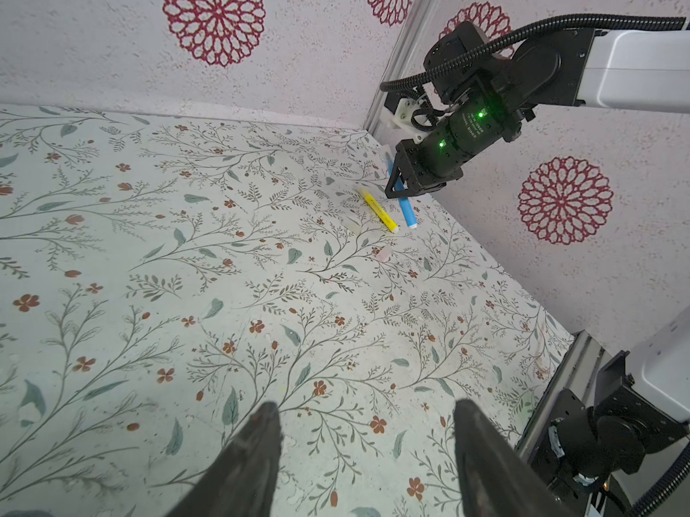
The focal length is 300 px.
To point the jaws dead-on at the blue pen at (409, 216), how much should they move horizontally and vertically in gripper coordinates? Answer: The gripper should go 7.2 centimetres to the right and 10.8 centimetres down.
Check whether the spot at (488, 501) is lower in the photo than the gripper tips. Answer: Yes.
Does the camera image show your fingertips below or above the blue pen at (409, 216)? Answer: The fingertips appear below the blue pen at (409, 216) in the camera image.
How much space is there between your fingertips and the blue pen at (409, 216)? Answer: Around 44.2 centimetres to the blue pen at (409, 216).
